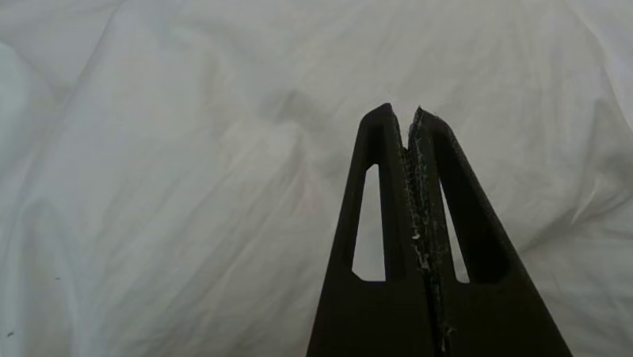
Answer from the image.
> Please report the distance between the lens and point [554, 104]. Reply in plain English.
The photo places point [554, 104] at a depth of 25.1 cm.
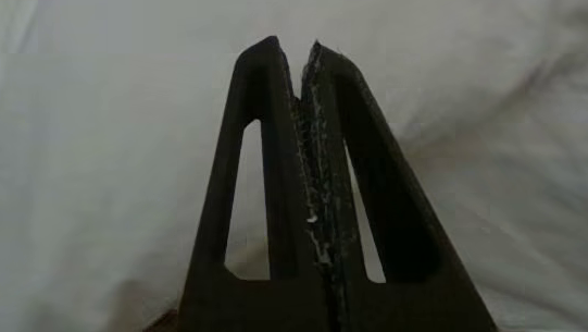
> Please report the distance between the lens and point [122, 324]. Reply in plain English.
The photo places point [122, 324] at a depth of 36.8 cm.
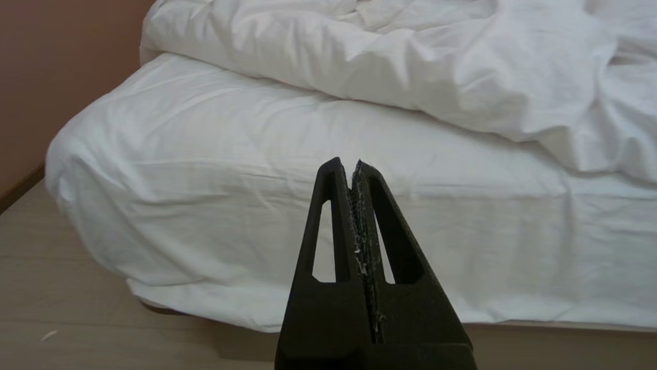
> Please report the distance between the lens and point [78, 328]. Reply in plain English.
The photo places point [78, 328] at a depth of 84.3 cm.
